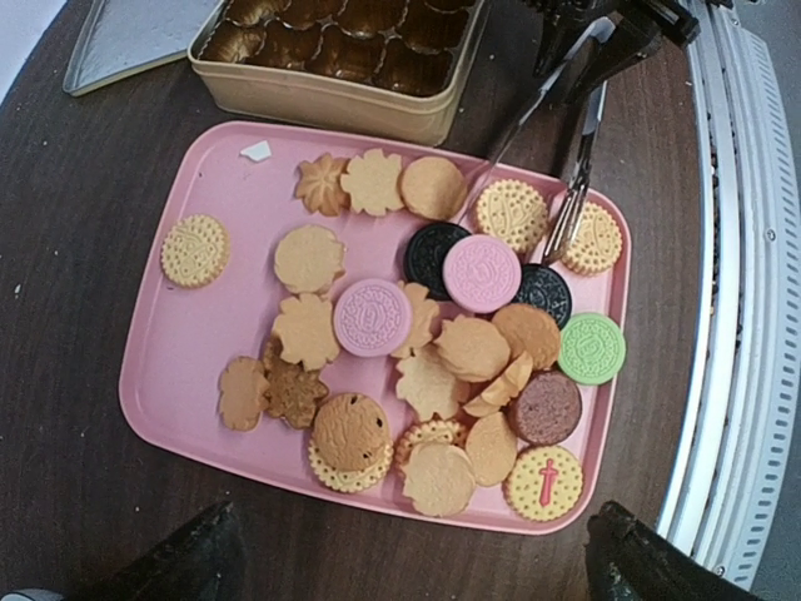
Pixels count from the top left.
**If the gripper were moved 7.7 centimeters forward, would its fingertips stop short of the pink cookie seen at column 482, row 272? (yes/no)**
Yes.

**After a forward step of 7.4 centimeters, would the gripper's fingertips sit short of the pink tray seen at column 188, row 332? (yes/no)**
Yes.

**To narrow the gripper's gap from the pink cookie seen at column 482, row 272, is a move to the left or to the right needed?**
Right.

